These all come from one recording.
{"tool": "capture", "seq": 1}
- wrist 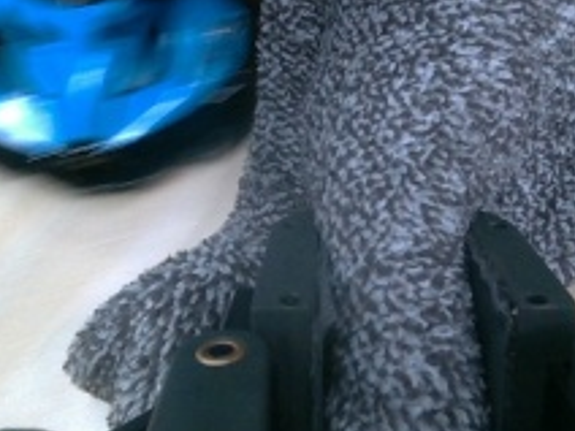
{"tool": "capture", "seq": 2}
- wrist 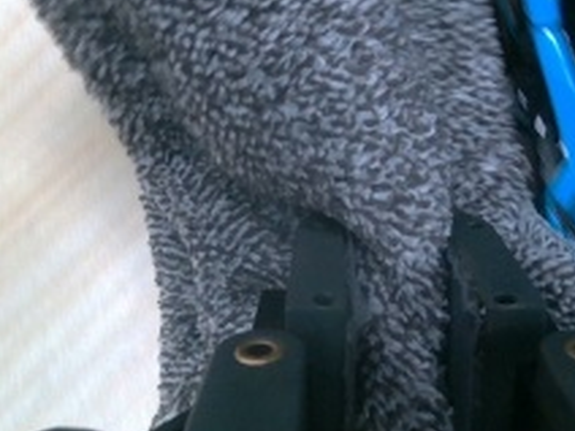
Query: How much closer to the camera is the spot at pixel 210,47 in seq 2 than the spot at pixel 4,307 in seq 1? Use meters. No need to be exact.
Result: 0.04 metres
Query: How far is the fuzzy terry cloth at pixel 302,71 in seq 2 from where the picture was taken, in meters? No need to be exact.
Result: 0.09 metres
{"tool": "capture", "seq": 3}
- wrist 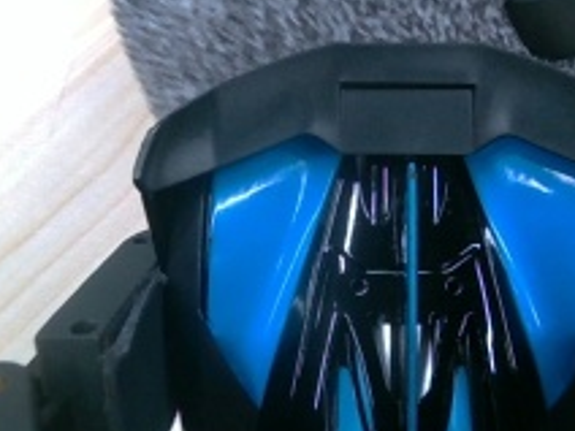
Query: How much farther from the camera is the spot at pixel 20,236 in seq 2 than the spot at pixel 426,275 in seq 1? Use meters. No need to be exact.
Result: 0.05 metres
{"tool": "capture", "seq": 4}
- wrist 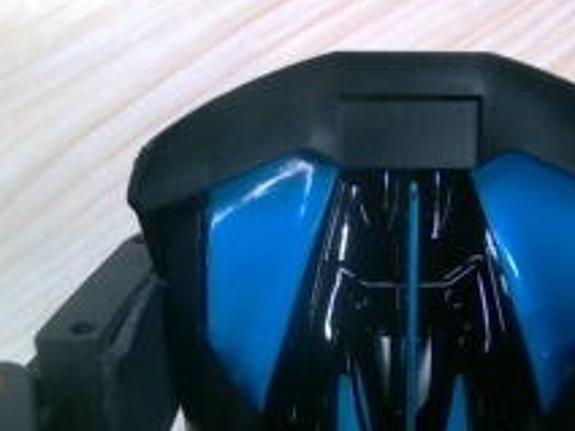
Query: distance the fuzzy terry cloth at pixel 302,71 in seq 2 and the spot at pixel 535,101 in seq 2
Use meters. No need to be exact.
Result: 0.04 metres
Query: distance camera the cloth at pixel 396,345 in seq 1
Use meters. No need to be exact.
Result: 0.08 metres
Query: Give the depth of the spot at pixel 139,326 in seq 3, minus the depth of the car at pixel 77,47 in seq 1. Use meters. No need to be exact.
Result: -0.05 metres
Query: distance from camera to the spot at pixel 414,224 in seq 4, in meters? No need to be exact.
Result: 0.07 metres
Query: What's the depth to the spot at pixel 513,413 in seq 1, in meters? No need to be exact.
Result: 0.07 metres
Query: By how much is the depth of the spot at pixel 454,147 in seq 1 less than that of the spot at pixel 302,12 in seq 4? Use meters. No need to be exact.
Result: 0.12 metres
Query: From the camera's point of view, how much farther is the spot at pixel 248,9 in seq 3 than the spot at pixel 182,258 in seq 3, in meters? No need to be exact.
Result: 0.06 metres
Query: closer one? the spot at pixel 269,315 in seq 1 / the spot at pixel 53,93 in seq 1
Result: the spot at pixel 269,315 in seq 1
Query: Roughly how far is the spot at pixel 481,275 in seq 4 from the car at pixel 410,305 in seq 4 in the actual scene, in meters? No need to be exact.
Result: 0.01 metres
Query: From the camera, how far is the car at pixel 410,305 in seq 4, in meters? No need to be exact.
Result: 0.07 metres
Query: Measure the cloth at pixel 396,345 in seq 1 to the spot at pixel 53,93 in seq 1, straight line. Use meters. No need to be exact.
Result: 0.09 metres
